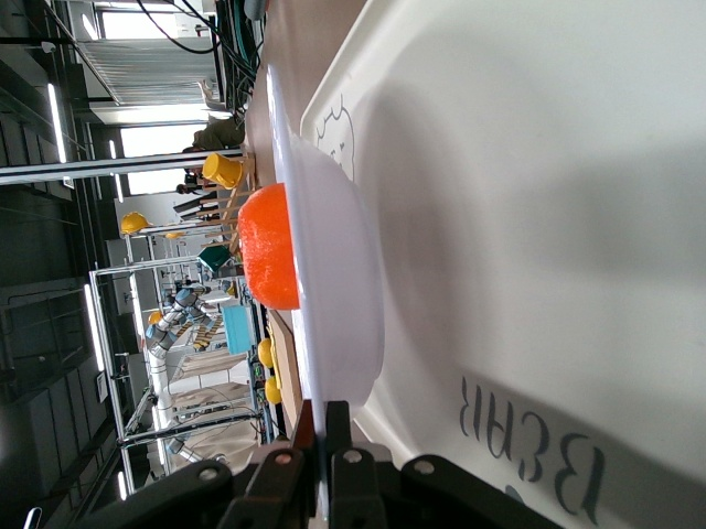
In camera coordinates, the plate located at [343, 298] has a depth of 17 centimetres.
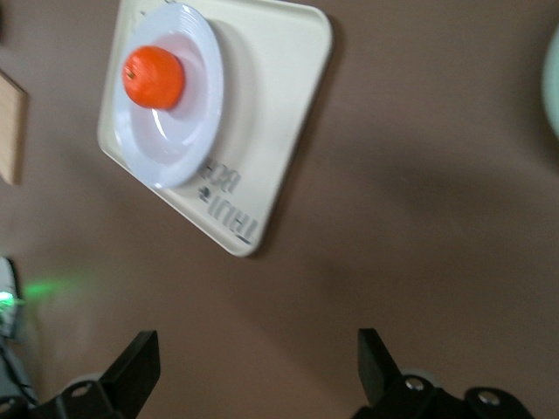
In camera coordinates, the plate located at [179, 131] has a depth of 45 centimetres.
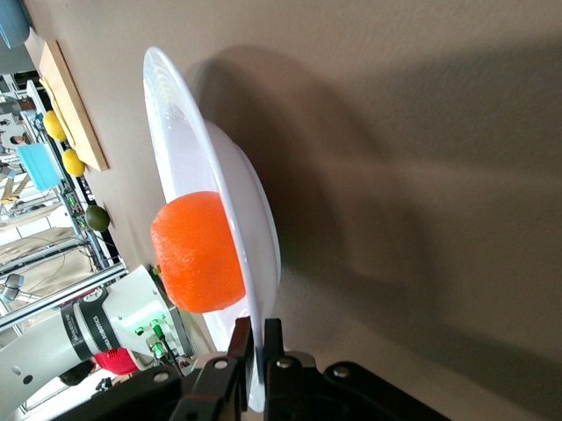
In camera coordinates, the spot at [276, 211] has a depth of 21 centimetres.
